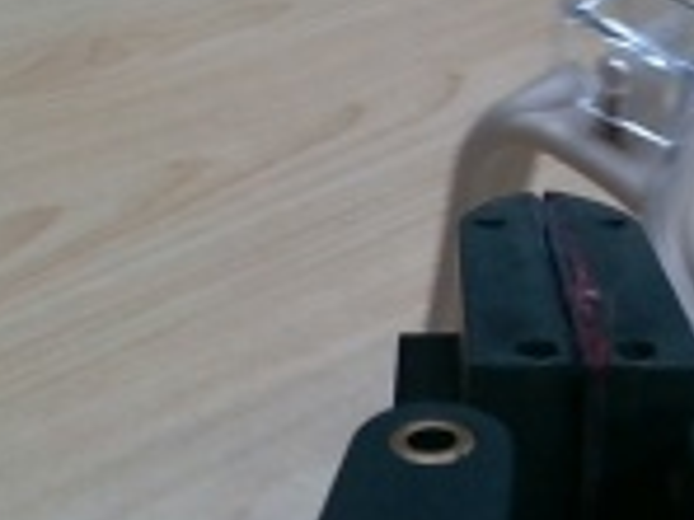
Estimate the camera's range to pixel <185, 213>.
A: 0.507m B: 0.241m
B
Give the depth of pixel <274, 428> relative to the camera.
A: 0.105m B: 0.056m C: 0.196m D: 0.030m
C
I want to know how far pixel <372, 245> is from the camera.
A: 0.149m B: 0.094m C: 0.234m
C
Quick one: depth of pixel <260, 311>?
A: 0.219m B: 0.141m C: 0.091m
A
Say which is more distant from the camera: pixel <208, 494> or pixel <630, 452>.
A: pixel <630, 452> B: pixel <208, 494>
B
